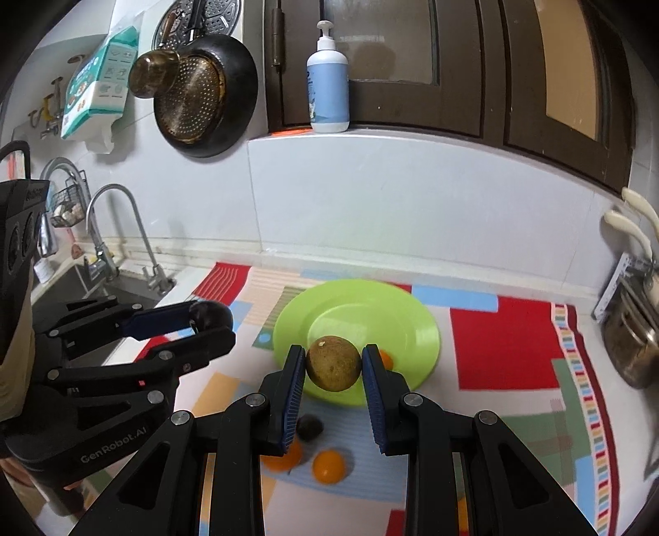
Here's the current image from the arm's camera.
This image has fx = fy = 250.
depth of pixel 337,314
Tell me briefly.
Close to 369 millimetres.
Range to pixel 422,379? Tell me briefly.
About 258 millimetres from the camera.
Is the camera closer to pixel 311,83 than to pixel 148,151? (yes/no)
Yes.
how far away is pixel 222,82 from the camera in this shot
Tell me briefly.
Roughly 244 millimetres.
Measure pixel 148,151 to pixel 422,379, straight line. Tell me briefly.
Approximately 634 millimetres.
So which is further, pixel 253,276 or pixel 324,169? Answer in a sentence.
Pixel 253,276 is farther.
